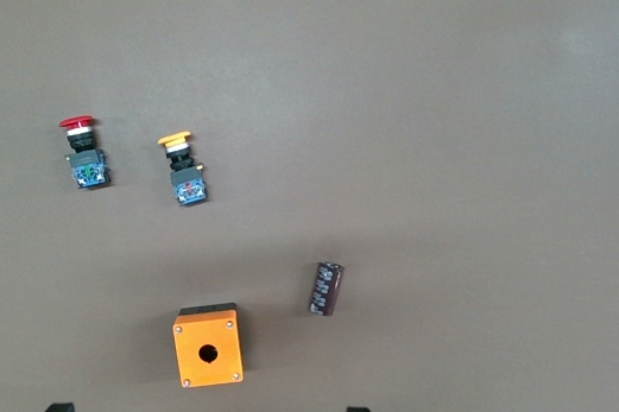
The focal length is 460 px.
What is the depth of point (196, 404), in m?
0.60
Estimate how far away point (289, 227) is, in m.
0.56
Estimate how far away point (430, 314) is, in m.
0.58
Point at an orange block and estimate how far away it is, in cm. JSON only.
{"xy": [207, 335], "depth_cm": 52.5}
